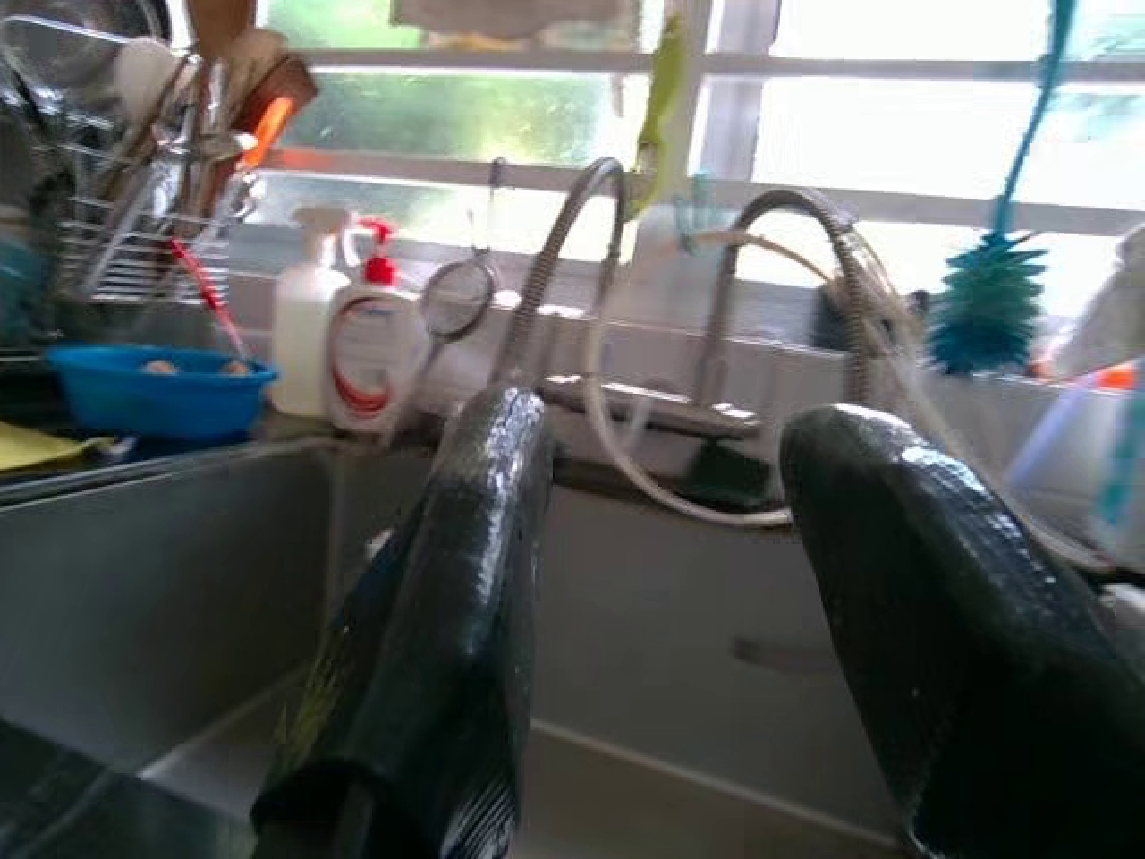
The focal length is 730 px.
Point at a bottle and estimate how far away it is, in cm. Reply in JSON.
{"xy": [380, 339], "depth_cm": 63.7}
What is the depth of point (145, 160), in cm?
62.7
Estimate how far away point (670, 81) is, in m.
0.593
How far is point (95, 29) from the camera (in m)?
0.648
